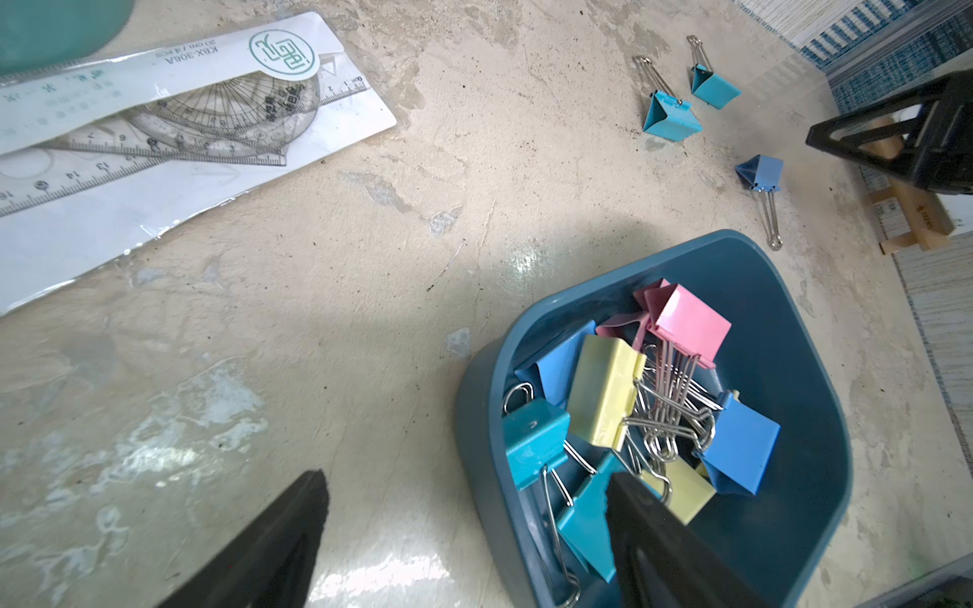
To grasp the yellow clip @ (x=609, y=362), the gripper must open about 3.3 cm.
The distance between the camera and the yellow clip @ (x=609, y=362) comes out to 17.6 cm.
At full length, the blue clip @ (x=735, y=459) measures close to 5.3 cm.
